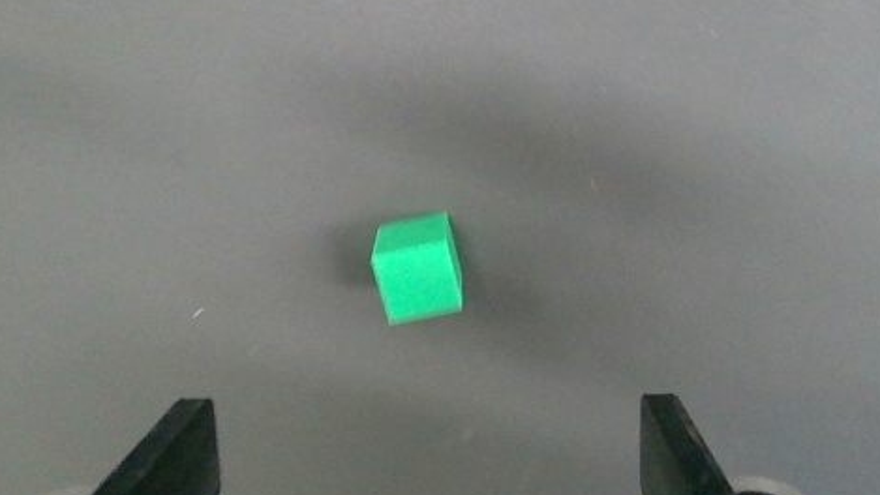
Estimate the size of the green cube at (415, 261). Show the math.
Physical span: about 4.7 cm
Edges: (407, 220), (426, 317)
Apparent span = sqrt((426 - 407)^2 + (317 - 220)^2) = 99 px
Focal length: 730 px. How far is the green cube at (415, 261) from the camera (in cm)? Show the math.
Distance from the camera = focal length * physical span / apparent span = 730 * 4.7 / 99 = 34.7 cm
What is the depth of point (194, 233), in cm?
35.3
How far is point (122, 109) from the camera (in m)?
0.33
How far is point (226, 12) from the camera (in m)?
0.32
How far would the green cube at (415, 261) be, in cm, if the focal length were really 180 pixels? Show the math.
Distance from the camera = focal length * physical span / apparent span = 180 * 4.7 / 99 = 8.5 cm
